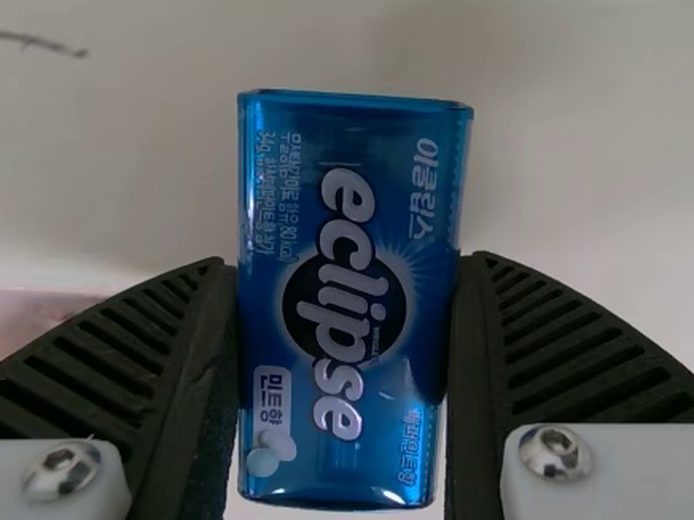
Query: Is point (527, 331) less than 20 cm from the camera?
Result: yes
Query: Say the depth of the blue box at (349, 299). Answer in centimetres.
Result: 11.0 cm
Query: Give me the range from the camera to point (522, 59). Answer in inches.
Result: 5.5 in
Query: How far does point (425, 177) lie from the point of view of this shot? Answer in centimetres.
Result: 10.4 cm
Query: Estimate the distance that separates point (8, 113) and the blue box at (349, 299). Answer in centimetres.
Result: 8.6 cm
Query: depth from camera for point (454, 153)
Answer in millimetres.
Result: 104 mm
